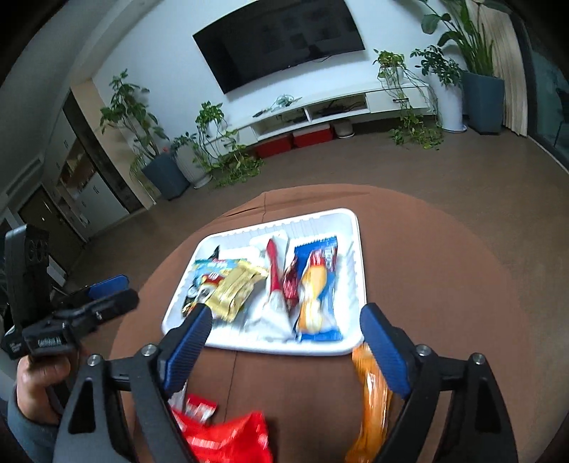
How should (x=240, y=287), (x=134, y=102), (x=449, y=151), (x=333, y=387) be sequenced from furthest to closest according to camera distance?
(x=134, y=102)
(x=449, y=151)
(x=240, y=287)
(x=333, y=387)

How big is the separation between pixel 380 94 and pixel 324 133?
615 mm

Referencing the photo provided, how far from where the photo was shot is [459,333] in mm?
148

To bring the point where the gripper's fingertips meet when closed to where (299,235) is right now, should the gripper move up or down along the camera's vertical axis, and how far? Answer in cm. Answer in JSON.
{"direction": "up", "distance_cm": 5.3}

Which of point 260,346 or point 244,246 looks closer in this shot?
point 260,346

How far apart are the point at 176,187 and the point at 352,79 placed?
81.37 inches

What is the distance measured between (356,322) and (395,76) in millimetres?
1758

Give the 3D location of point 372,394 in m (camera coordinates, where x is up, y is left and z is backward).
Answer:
(-0.112, -0.066, -0.129)

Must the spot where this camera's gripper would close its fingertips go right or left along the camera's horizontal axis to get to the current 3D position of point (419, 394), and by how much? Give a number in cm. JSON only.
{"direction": "right", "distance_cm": 4.0}

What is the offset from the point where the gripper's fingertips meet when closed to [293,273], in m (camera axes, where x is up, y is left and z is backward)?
(0.006, -0.008, -0.117)

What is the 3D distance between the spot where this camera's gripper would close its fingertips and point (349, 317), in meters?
0.10

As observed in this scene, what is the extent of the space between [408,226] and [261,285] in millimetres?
209

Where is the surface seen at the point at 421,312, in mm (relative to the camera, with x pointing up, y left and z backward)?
(-66, -136, -182)

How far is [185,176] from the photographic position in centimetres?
206.9

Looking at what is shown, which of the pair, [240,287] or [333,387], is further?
[240,287]

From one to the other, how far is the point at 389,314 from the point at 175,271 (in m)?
0.37

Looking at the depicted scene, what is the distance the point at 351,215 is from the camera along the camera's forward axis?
27.1 cm

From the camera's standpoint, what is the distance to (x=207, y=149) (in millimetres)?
1833

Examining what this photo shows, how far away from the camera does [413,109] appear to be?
4.024ft

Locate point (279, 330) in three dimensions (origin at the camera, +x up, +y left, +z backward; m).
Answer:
(-0.082, 0.006, -0.204)

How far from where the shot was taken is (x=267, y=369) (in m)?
0.20

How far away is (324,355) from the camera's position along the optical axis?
0.19 m

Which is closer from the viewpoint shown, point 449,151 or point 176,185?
point 449,151

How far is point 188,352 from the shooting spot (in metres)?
0.08

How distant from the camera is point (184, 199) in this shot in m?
2.11

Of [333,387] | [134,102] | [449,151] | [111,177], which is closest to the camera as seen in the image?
[333,387]

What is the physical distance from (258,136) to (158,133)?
3.661 feet
